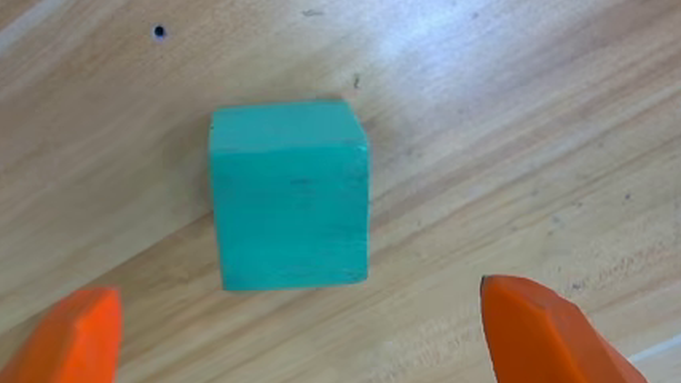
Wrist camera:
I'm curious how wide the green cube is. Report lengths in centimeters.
Roughly 4 centimeters.
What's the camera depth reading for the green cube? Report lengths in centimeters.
It's about 16 centimeters away.
